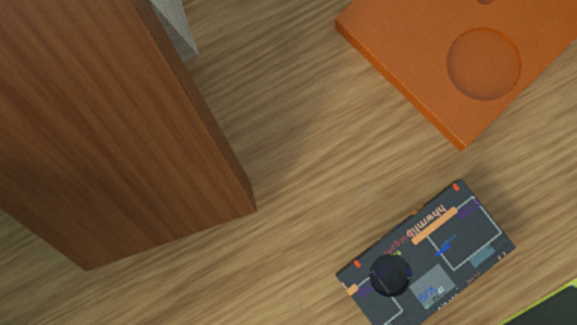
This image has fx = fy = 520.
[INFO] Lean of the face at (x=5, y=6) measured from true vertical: 32°
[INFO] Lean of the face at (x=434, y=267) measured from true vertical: 90°
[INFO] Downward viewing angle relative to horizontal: 81°
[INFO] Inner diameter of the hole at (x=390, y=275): 0.9 in
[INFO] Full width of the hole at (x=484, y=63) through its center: 1.7 in
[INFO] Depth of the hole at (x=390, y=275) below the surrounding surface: 0.7 in
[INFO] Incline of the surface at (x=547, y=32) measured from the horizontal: 0°
